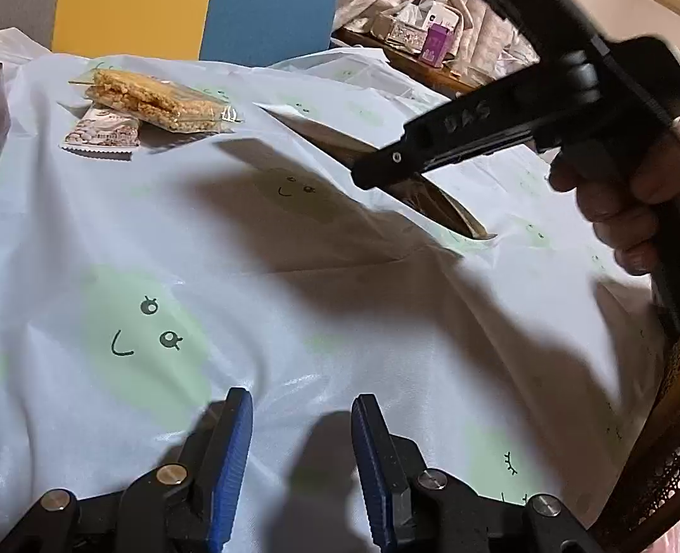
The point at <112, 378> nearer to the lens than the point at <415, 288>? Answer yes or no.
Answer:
yes
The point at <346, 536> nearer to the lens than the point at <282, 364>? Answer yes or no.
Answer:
yes
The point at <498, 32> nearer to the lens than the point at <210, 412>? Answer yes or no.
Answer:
no
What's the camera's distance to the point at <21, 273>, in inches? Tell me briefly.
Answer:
Its depth is about 4.9 inches.
